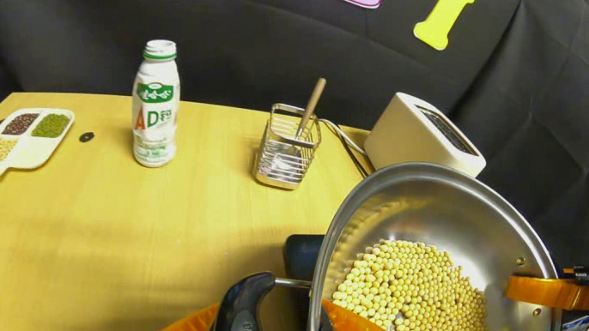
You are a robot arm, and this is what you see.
The depth at pixel (206, 24) is 0.476 meters.
A string stretched from pixel (432, 92) to pixel (335, 185) would measure 0.577 meters.
Between pixel (185, 73) and pixel (463, 189), the lens is nearest to pixel (463, 189).
Comparing pixel (81, 303) and pixel (335, 185), the smaller distance from the camera belongs to pixel (81, 303).
From where the picture was taken, pixel (490, 94) is about 0.721 meters away.
The direct distance between pixel (490, 94) and pixel (463, 189) works out to 0.753 meters.
From the look of it, pixel (432, 92) is 0.782 meters from the camera.
